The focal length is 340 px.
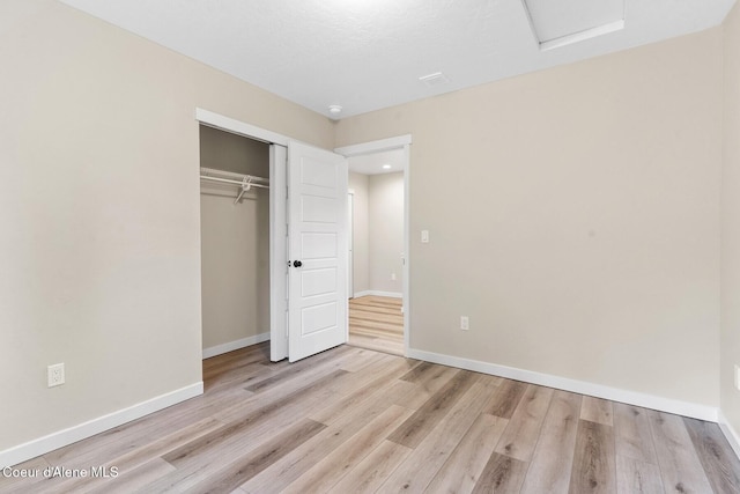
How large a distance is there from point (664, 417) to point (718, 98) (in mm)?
2081

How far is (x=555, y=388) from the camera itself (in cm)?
272

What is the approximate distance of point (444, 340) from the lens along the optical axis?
325 centimetres

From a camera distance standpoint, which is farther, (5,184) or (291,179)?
(291,179)

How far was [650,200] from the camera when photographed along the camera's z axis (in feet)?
7.80

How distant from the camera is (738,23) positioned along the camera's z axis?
76.0 inches

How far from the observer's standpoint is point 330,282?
3.70m

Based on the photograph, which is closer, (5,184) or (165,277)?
(5,184)

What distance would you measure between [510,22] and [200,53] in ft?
6.96

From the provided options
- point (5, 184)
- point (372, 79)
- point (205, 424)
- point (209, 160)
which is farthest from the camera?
point (209, 160)

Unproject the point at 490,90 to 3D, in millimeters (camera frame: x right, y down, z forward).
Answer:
(1039, -1343, 2965)

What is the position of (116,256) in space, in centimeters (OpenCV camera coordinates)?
(-160, 6, 217)

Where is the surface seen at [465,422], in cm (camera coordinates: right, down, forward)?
(61, 113, 222)

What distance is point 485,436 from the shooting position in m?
2.06

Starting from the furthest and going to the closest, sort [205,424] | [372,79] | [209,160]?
1. [209,160]
2. [372,79]
3. [205,424]

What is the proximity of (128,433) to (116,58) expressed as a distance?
2.33m

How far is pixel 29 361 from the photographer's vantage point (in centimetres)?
184

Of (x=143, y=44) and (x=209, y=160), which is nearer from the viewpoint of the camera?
(x=143, y=44)

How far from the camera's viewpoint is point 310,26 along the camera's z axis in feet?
7.06

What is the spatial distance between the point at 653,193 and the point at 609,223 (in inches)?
12.5

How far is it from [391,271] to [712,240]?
16.8 feet

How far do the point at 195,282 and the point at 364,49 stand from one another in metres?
2.10

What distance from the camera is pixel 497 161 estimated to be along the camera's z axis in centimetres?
296
